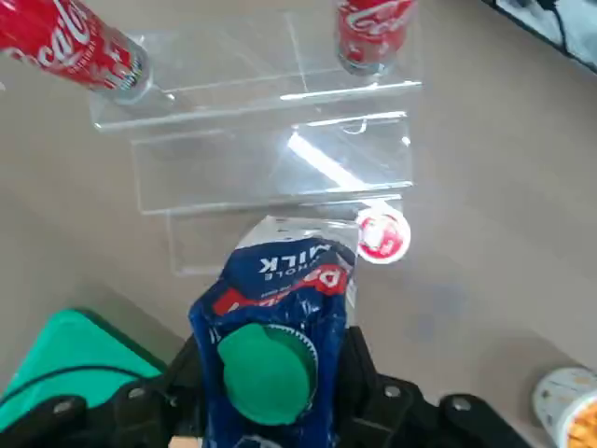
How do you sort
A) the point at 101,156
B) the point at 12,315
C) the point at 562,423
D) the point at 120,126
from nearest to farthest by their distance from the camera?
the point at 120,126, the point at 562,423, the point at 101,156, the point at 12,315

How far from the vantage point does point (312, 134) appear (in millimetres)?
449

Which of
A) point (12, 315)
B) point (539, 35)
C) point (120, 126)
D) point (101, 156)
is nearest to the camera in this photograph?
point (120, 126)

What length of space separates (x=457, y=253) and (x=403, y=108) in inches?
7.46

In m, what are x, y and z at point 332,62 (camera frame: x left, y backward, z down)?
(-0.025, -0.292, -0.135)

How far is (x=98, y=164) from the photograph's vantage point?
1.577 feet

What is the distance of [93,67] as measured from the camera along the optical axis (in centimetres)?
24.6

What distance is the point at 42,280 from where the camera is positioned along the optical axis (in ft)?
1.66

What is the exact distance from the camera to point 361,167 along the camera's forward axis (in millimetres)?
447

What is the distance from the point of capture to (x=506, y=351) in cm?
45.3

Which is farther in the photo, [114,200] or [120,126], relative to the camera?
[114,200]

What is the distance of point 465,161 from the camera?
0.43 m

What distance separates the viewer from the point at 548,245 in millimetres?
434

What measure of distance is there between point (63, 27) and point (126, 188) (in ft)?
0.96

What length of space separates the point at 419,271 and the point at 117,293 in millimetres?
407

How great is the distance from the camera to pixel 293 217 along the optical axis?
459mm

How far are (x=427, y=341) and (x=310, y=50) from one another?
369mm

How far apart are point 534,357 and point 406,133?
323 millimetres

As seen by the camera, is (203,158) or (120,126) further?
(203,158)

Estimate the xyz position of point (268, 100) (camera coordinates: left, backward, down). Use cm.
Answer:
(2.8, -30.4, -10.8)

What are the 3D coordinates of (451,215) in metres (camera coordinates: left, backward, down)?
(-0.184, -0.442, -0.016)

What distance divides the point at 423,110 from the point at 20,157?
0.54 m
